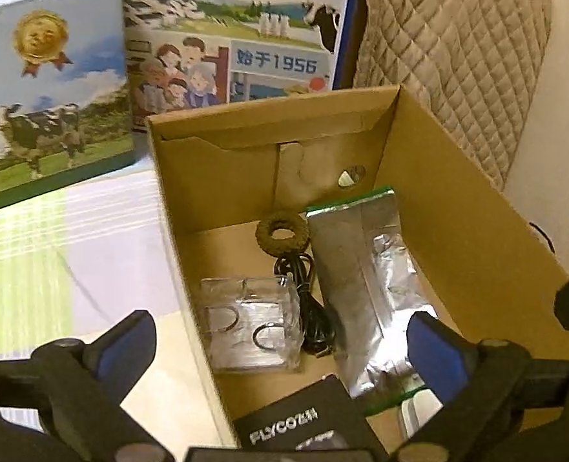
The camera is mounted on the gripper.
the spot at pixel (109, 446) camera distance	6.3 cm
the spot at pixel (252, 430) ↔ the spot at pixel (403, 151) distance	26.5 cm
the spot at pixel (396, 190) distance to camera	43.5 cm
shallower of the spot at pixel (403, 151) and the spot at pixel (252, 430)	the spot at pixel (252, 430)
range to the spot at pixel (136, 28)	42.3 cm
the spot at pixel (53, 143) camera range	40.8 cm
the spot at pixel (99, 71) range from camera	38.4 cm
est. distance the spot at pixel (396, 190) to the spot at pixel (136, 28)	29.4 cm
